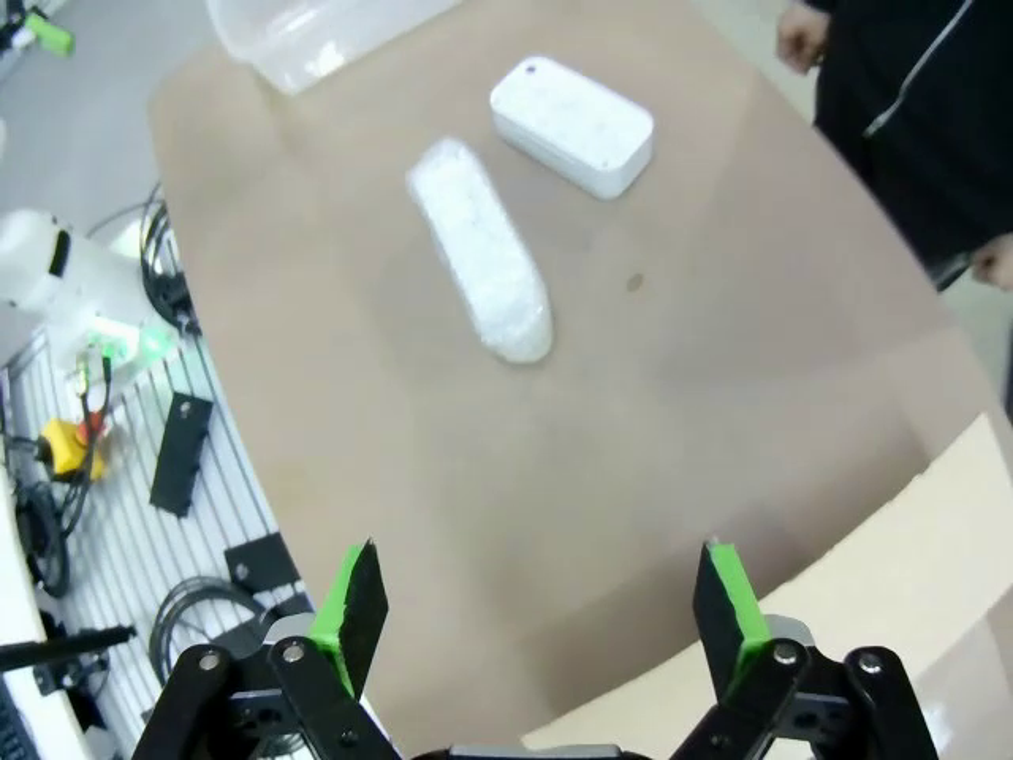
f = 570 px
how far is it the bare clock at [573, 125] to the wrapped clock at [480, 273]
15.9cm.
how wide is the wrapped clock at [480, 273], more than 2cm? Write 1 for yes and 0 for no.
1
Guess the length of the wrapped clock at [480, 273].
18.3cm.
